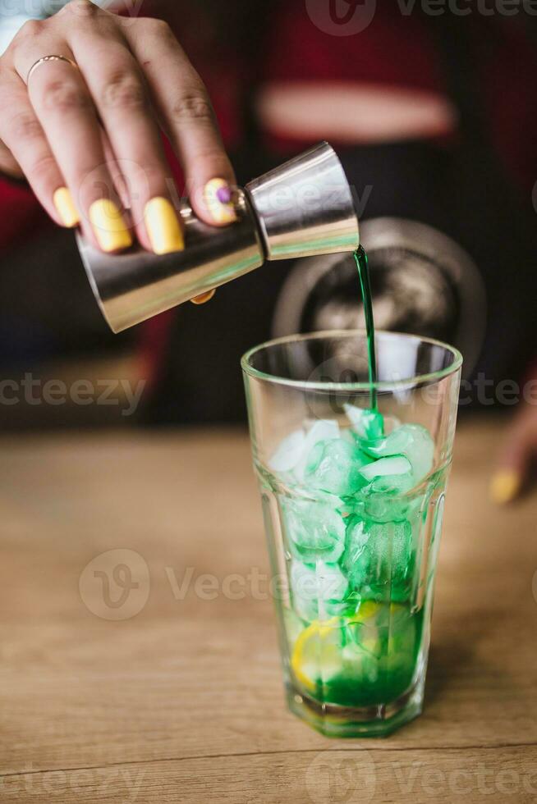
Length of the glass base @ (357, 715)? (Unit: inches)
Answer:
2.1
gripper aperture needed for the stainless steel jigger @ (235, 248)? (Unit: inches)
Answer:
1.4
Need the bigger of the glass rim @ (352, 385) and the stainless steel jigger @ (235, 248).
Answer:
stainless steel jigger
